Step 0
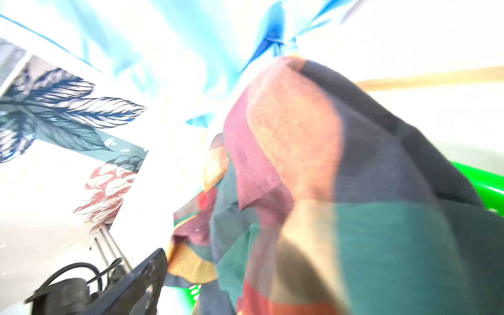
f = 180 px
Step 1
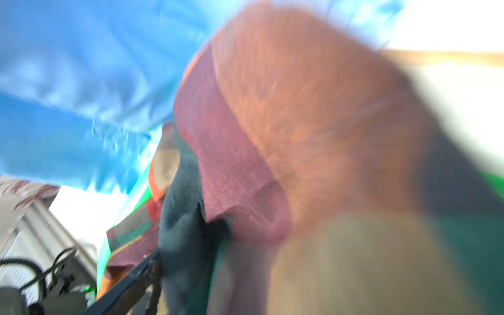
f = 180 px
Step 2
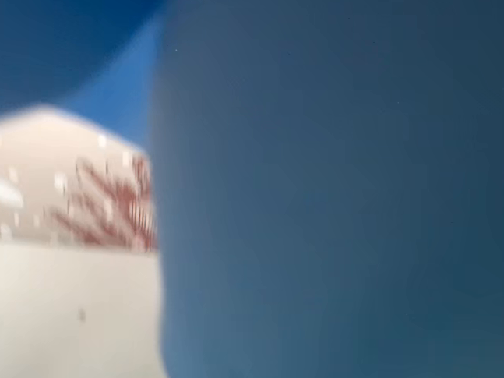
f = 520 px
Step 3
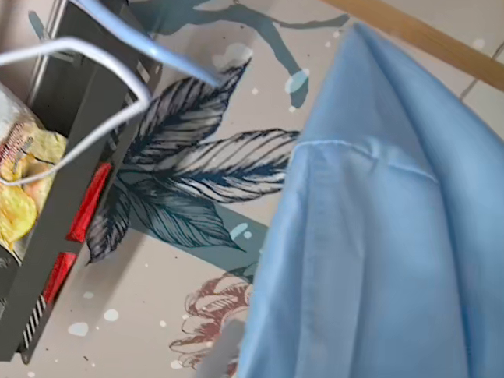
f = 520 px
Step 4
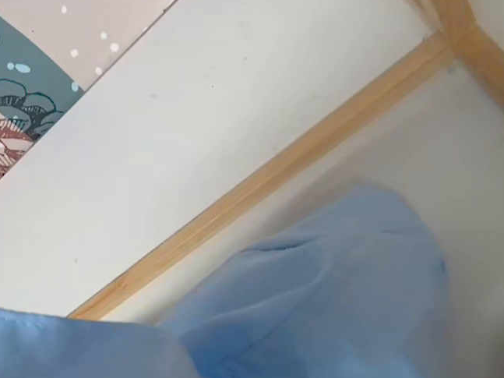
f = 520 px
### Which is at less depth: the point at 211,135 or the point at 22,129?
point at 211,135

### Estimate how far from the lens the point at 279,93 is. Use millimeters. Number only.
402

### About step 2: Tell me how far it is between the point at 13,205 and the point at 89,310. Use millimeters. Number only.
219

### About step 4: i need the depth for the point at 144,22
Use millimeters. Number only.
554

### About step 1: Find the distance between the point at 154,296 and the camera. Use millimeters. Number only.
85

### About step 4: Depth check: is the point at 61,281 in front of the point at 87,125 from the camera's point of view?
Yep

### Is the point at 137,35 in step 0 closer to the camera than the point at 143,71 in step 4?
Yep

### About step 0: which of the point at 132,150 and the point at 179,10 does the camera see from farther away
point at 132,150

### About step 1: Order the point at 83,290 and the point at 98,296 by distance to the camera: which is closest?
point at 98,296

